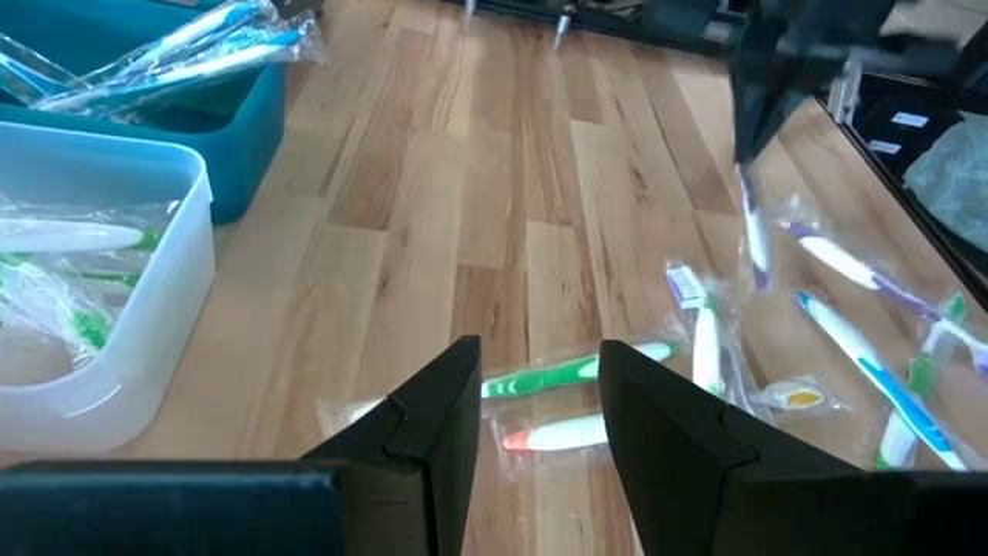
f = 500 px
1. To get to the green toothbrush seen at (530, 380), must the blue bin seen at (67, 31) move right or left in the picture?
Right
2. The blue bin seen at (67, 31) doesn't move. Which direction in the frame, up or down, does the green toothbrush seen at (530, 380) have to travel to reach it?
Up
